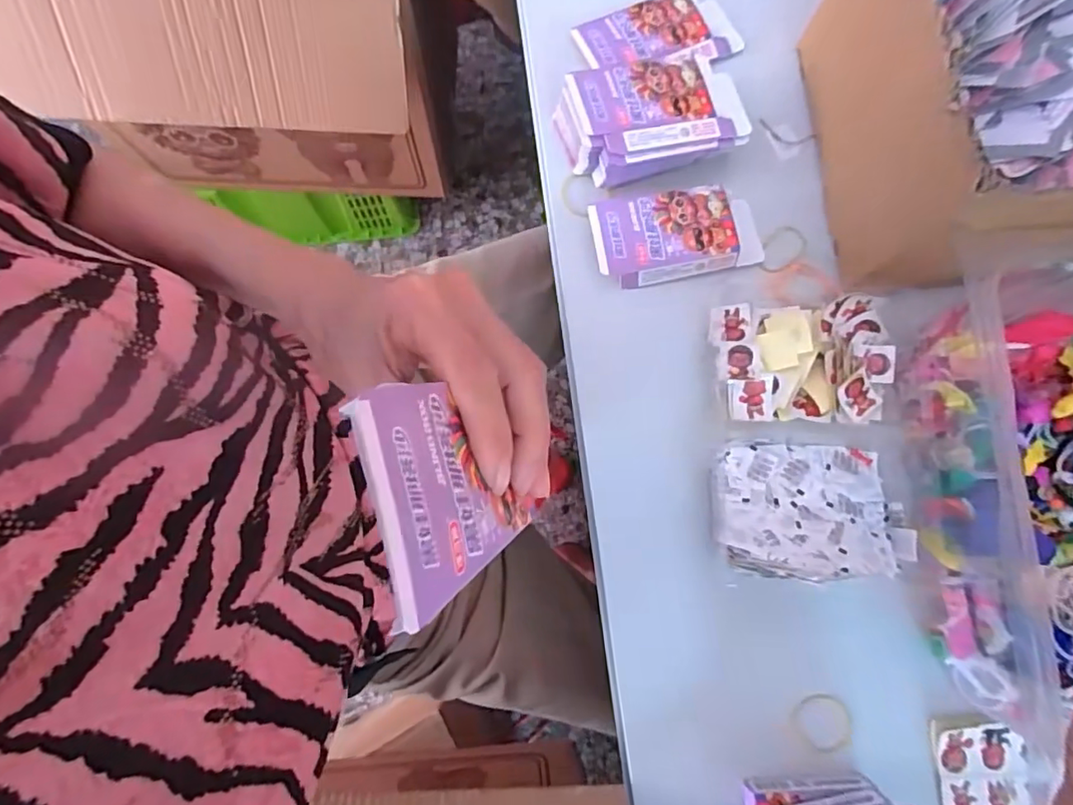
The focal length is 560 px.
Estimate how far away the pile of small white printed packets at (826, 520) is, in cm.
42.8
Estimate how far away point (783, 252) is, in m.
0.493
